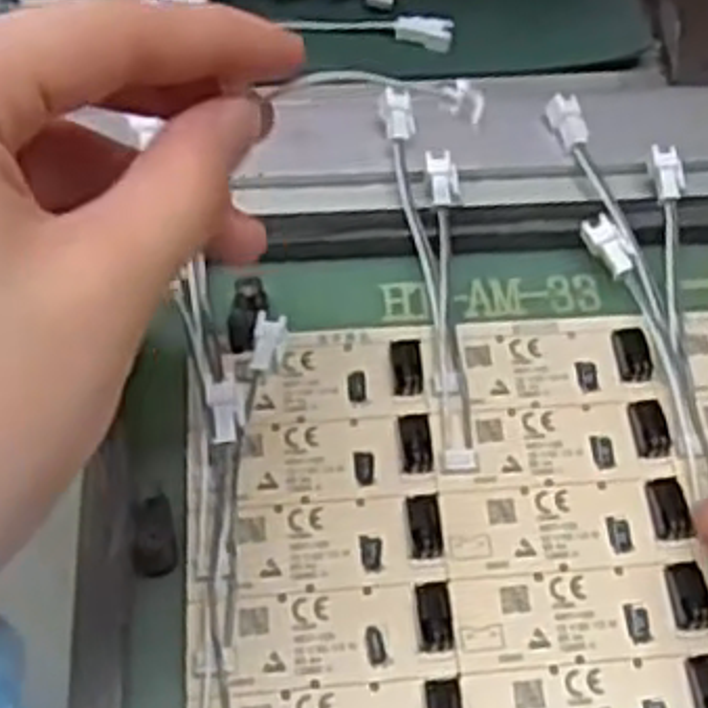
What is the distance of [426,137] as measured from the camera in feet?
1.228

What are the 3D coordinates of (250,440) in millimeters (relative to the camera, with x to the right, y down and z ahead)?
(-28, 23, 331)

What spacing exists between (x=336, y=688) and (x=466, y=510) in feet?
0.187

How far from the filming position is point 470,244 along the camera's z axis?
1.180ft

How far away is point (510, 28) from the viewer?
41.1 centimetres

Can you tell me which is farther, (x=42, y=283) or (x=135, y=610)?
(x=135, y=610)

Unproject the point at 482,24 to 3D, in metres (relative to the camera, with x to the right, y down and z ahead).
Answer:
(0.044, -0.114, 0.412)

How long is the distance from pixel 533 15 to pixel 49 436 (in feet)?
0.905

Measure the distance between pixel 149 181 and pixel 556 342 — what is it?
6.50 inches

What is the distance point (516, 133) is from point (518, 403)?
0.094 m

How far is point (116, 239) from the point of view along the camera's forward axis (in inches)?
8.23

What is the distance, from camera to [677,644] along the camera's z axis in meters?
0.301

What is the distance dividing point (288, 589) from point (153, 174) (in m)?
0.130

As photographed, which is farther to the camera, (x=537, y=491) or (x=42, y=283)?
(x=537, y=491)

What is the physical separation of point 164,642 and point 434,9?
9.09 inches

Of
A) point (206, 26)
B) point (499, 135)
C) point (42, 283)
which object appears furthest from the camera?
point (499, 135)

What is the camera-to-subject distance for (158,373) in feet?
1.109

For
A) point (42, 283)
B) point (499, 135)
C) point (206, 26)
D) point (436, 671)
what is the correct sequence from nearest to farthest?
point (42, 283) → point (206, 26) → point (436, 671) → point (499, 135)

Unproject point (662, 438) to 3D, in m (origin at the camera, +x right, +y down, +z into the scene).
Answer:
(0.085, 0.023, 0.330)

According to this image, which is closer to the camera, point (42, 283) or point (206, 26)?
point (42, 283)

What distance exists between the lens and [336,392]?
0.340 meters

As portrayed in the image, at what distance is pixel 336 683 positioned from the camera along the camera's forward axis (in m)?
0.298

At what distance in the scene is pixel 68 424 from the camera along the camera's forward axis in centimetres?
20.3
